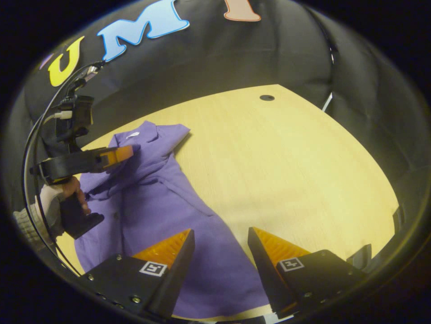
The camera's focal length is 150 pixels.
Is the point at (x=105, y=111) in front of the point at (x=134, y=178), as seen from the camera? no
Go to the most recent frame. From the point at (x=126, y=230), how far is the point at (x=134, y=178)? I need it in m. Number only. 0.128
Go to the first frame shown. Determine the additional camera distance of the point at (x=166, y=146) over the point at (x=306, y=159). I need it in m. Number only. 0.060
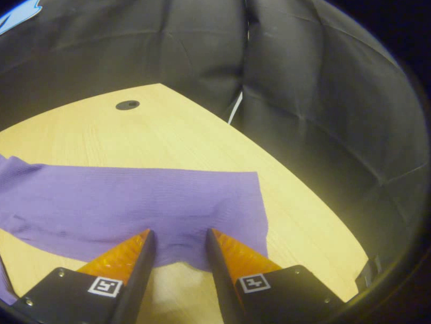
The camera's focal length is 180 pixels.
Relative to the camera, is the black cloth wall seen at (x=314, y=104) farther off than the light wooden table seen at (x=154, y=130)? yes
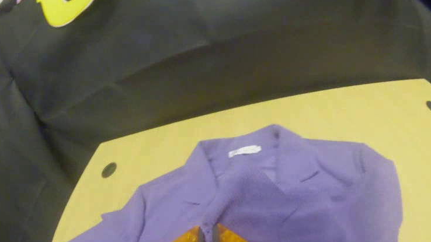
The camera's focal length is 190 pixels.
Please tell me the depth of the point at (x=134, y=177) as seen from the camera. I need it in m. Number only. 0.374
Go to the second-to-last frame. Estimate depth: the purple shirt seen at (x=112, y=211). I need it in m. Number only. 0.129
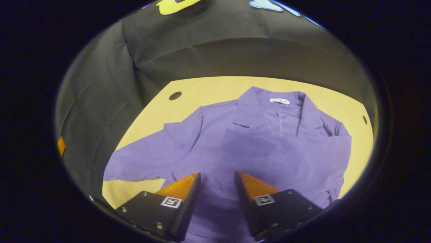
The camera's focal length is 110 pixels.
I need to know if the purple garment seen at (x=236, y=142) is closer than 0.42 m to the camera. yes
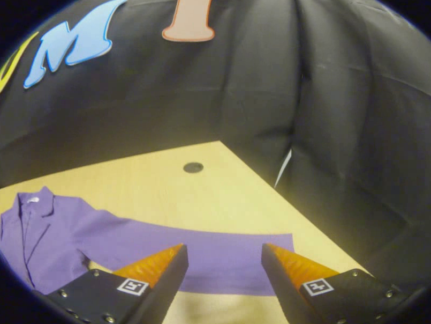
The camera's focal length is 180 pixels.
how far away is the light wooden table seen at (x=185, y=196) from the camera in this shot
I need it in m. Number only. 0.337
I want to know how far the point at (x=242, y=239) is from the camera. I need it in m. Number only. 0.235
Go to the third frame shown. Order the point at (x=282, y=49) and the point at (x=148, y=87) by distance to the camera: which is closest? point at (x=282, y=49)
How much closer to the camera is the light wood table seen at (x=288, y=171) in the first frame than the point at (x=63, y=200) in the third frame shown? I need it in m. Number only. 0.491
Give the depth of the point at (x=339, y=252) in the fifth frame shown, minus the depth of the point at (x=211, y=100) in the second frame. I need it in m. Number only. -0.394
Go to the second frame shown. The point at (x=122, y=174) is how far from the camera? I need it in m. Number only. 0.164
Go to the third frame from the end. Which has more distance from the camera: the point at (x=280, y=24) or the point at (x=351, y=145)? point at (x=280, y=24)
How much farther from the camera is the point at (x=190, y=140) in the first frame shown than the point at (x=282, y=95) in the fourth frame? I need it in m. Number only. 0.122
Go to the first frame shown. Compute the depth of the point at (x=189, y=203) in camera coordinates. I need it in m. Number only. 0.234
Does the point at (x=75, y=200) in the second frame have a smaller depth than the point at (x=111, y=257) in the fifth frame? yes
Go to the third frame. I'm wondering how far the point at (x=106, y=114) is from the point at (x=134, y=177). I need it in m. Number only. 0.260
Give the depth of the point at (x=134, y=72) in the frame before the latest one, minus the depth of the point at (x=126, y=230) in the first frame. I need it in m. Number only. 0.280
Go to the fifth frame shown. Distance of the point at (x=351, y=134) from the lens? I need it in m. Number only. 0.361
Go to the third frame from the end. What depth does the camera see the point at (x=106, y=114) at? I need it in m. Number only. 0.503
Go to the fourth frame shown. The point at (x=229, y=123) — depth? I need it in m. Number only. 0.234
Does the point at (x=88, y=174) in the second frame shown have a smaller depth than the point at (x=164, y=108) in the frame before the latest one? yes
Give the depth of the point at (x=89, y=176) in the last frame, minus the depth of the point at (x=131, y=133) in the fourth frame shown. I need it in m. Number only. 0.088
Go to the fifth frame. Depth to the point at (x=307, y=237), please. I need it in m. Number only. 0.225
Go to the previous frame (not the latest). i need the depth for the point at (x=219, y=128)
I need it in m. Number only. 0.232
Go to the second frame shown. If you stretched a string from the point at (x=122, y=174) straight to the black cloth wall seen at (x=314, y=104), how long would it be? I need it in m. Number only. 0.450
